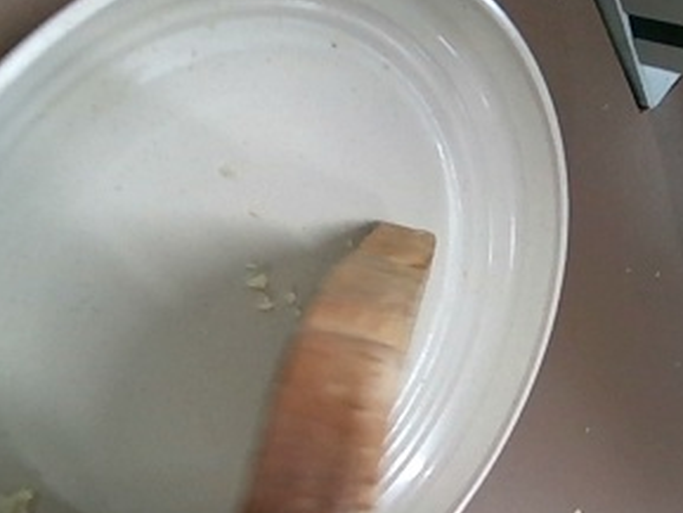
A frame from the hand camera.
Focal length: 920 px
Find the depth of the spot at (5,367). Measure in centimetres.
~21 cm

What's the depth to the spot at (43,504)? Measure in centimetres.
~23 cm

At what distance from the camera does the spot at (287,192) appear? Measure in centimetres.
~24 cm

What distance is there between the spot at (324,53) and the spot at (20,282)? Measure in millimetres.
~89 mm

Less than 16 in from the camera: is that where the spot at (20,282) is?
Yes

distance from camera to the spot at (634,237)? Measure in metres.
~0.36 m

